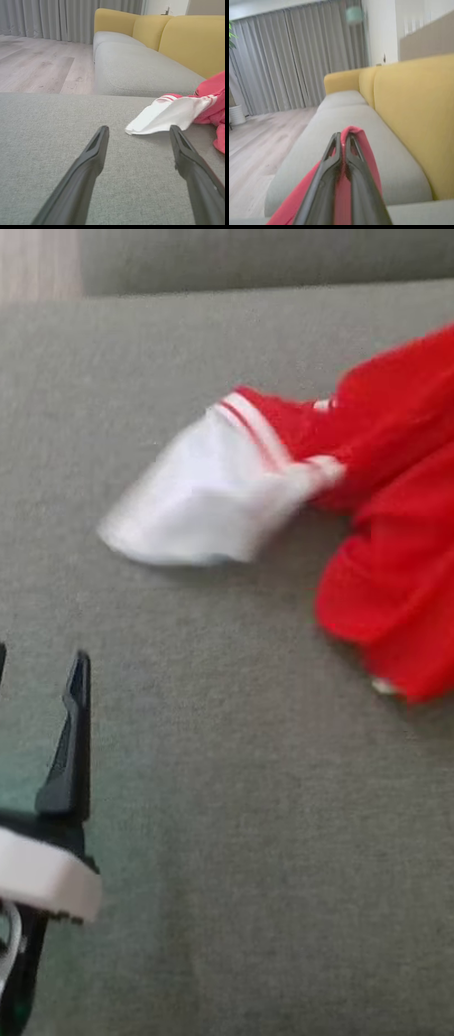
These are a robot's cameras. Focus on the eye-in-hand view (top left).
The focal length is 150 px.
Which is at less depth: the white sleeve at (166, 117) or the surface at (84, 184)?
surface at (84, 184)
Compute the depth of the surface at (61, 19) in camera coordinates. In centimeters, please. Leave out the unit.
315.4
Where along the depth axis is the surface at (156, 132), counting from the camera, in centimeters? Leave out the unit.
24.6
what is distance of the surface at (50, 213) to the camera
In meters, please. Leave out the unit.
0.054
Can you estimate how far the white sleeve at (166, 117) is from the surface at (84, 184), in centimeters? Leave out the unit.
19.4
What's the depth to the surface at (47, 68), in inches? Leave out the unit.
66.8
